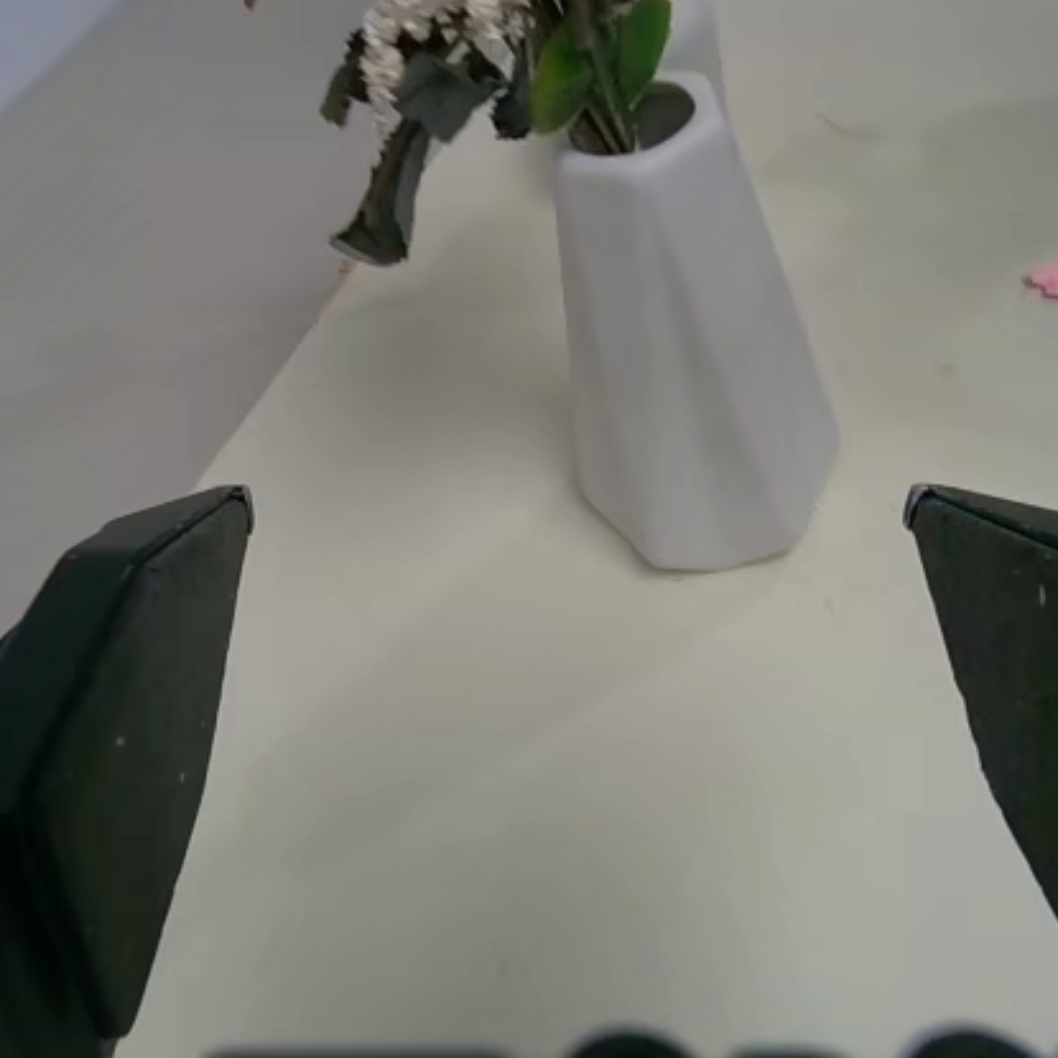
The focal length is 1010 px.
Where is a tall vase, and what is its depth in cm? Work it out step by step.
Location: (704, 434)
Opposite edges: (572, 365), (789, 292)
Span in the image = sqrt((789 - 572)^2 + (365 - 292)^2) = 229 px
Real span: about 5.8 cm
Distance = focal length * real span / span in the image = 1010 * 5.8 / 229 = 25.6 cm
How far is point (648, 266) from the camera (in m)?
0.227
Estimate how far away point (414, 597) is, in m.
0.338
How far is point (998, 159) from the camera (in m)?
0.385
